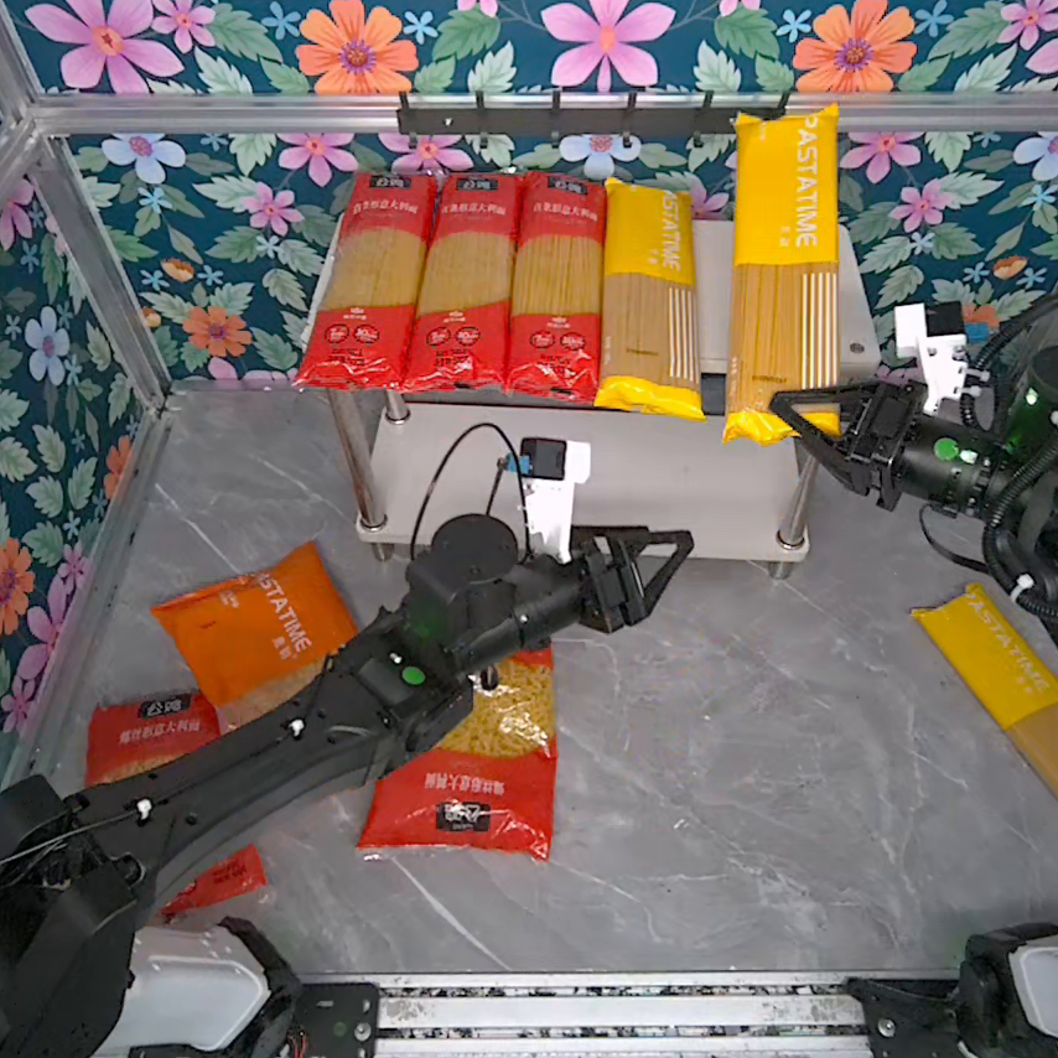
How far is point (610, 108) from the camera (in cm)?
94.0
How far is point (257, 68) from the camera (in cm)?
92.4
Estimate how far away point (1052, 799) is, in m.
0.876
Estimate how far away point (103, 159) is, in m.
1.006
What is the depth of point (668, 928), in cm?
81.6
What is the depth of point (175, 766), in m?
0.490
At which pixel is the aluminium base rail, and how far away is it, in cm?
(514, 1028), 76.8 cm
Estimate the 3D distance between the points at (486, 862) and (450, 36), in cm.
80.0
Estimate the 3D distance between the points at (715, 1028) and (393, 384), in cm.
60.6
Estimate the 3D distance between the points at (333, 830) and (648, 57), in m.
0.824
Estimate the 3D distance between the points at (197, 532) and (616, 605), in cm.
63.9
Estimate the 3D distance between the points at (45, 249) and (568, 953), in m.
0.921
